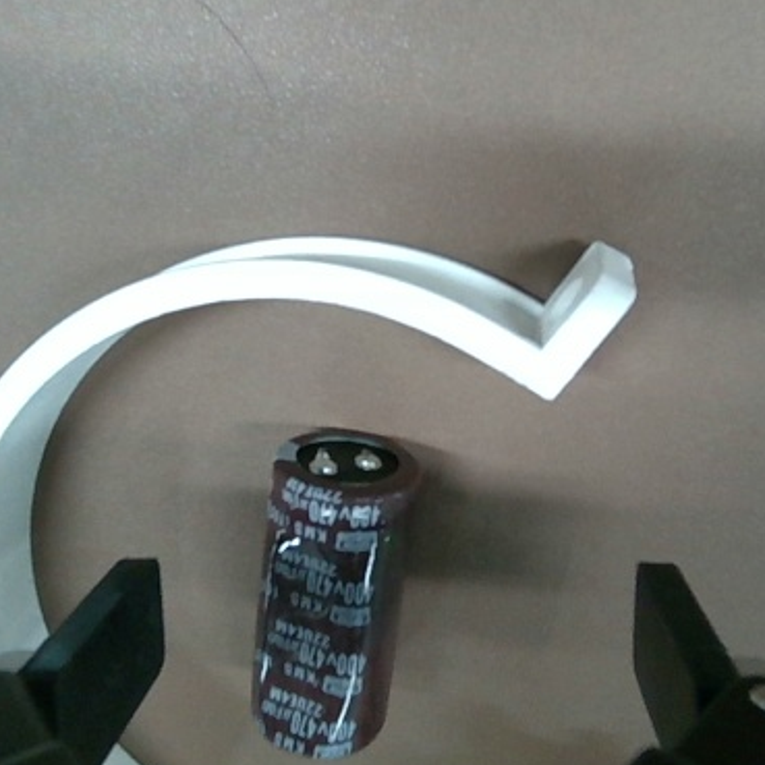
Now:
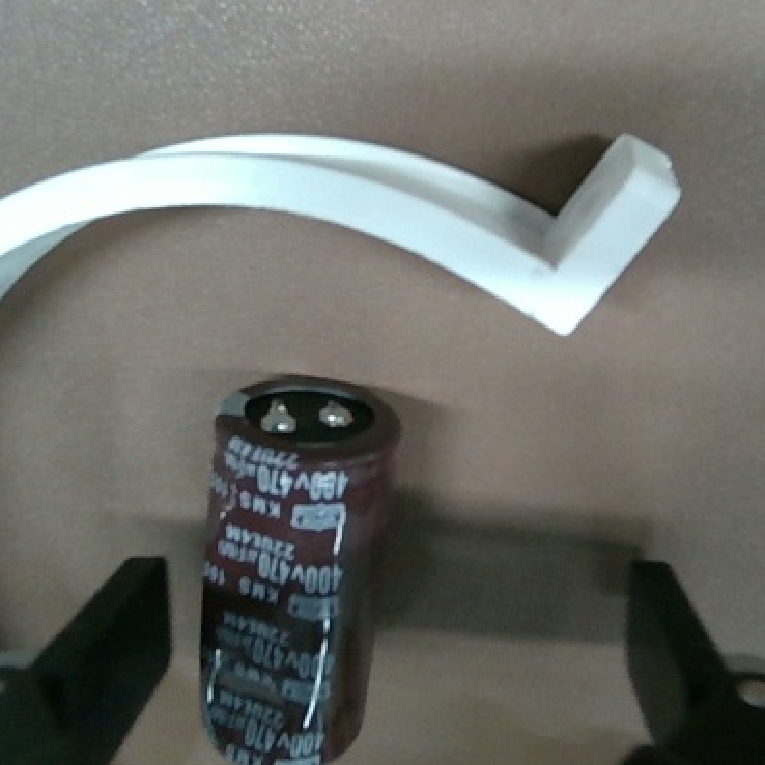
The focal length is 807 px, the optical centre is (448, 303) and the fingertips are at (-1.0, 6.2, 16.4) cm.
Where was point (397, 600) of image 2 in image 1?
[415, 616]
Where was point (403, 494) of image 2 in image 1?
[422, 524]
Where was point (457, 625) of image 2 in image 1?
[464, 637]
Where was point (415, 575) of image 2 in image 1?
[430, 594]
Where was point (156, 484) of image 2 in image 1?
[215, 516]
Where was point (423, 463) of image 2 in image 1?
[439, 498]
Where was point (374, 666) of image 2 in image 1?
[395, 670]
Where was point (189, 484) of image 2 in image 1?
[243, 516]
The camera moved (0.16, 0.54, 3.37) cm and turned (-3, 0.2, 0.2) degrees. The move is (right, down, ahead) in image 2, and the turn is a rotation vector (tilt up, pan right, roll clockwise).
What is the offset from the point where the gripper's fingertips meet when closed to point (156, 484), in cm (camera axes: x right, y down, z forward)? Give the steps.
Same point in image 1: (215, 516)
Lens distortion: small
With the camera's turn undone = (215, 516) rotated by (3, -0.2, -0.2) degrees = (216, 472)
Shift in x = 216 - 156 = 60 px
Pixels from centre = 216 - 448 = -232 px
Depth = (focal length * move right - pixels from centre * move ahead) / shift = (807 * 0.16 - (-232) * 3.37) / 60 = (129.12 - (-781.84)) / 60 = 910.96 / 60 = 15.2 cm
Right of the camera = (x - centre x) * depth / focal length = (156 - 448) * 15.2 / 807 = -5.5 cm
Down from the camera = (y - centre y) * depth / focal length = (484 - 303) * 15.2 / 807 = 3.4 cm
From the fingertips = (right, down, depth) - fingertips = (-5.5, 3.4, 15.2) - (-1.0, 6.2, 16.4) = (-4.5, -2.8, -1.2) cm
Between the fingers? no
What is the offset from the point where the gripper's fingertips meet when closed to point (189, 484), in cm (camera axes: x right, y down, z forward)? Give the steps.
Same point in image 1: (243, 516)
Lens distortion: small
With the camera's turn undone = (243, 516) rotated by (3, -0.2, -0.2) degrees = (243, 472)
Shift in x = 243 - 189 = 54 px
Pixels from centre = 243 - 448 = -205 px
Depth = (focal length * move right - pixels from centre * move ahead) / shift = (807 * 0.16 - (-205) * 3.37) / 54 = (129.12 - (-690.85)) / 54 = 819.97 / 54 = 15.2 cm
Right of the camera = (x - centre x) * depth / focal length = (189 - 448) * 15.2 / 807 = -4.9 cm
Down from the camera = (y - centre y) * depth / focal length = (484 - 303) * 15.2 / 807 = 3.4 cm
From the fingertips = (right, down, depth) - fingertips = (-4.9, 3.4, 15.2) - (-1.0, 6.2, 16.4) = (-3.9, -2.8, -1.2) cm
Between the fingers? no
